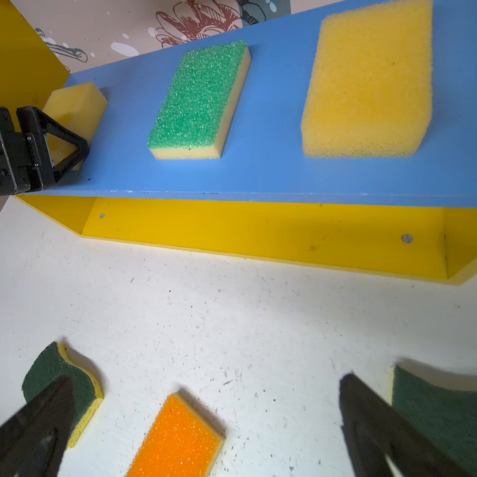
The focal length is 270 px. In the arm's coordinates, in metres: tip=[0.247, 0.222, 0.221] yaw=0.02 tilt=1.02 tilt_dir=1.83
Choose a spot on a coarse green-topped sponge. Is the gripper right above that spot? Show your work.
Coarse green-topped sponge: at (190, 130)
Going straight down, the gripper lands at: (281, 391)
Error right in the image ~ -0.028 m
Error up in the image ~ 0.181 m
Image right, in the arm's axes = (cos(yaw), sin(yaw)) = (cos(0.02), sin(0.02)) = (1.000, 0.020)
Image up, in the arm's axes = (-sin(yaw), cos(yaw)) = (-0.020, 1.000)
Move = error right * image right + error up * image up = -0.028 * (1.000, 0.020) + 0.181 * (-0.020, 1.000) = (-0.032, 0.180) m
Target = tip + move = (0.247, 0.222) + (-0.032, 0.180) = (0.215, 0.402) m
Distance to move = sqrt((-0.032)**2 + 0.180**2) = 0.183 m
Lined up (within 0.02 m)? 0.183 >= 0.02, so no
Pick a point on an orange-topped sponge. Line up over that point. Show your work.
Orange-topped sponge: at (182, 444)
Going straight down, the gripper lands at: (281, 391)
Error right in the image ~ -0.099 m
Error up in the image ~ -0.042 m
Image right, in the arm's axes = (cos(yaw), sin(yaw)) = (cos(0.02), sin(0.02)) = (1.000, 0.020)
Image up, in the arm's axes = (-sin(yaw), cos(yaw)) = (-0.020, 1.000)
Move = error right * image right + error up * image up = -0.099 * (1.000, 0.020) + (-0.042) * (-0.020, 1.000) = (-0.098, -0.044) m
Target = tip + move = (0.247, 0.222) + (-0.098, -0.044) = (0.149, 0.178) m
Distance to move = sqrt((-0.098)**2 + (-0.044)**2) = 0.107 m
Lined up to begin with (within 0.02 m)? 0.107 >= 0.02, so no
